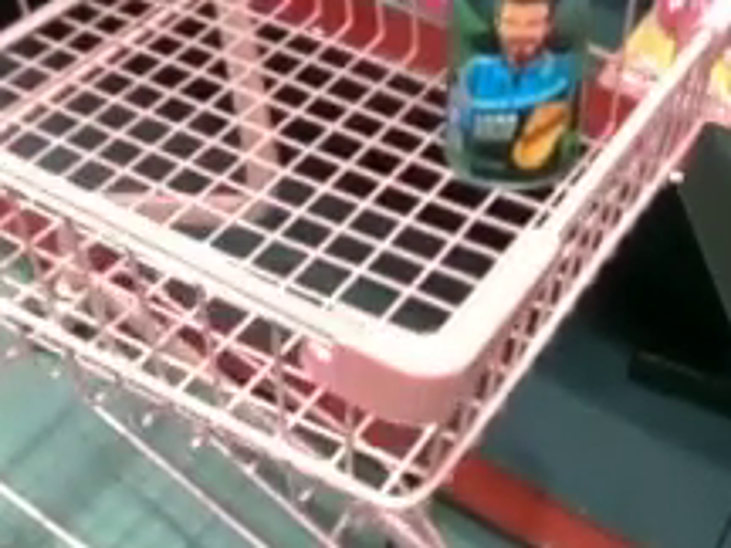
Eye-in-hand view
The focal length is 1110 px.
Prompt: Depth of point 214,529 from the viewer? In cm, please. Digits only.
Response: 104.2

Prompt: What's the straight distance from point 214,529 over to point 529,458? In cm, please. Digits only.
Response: 29.6

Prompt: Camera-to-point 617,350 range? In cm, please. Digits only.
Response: 112.8

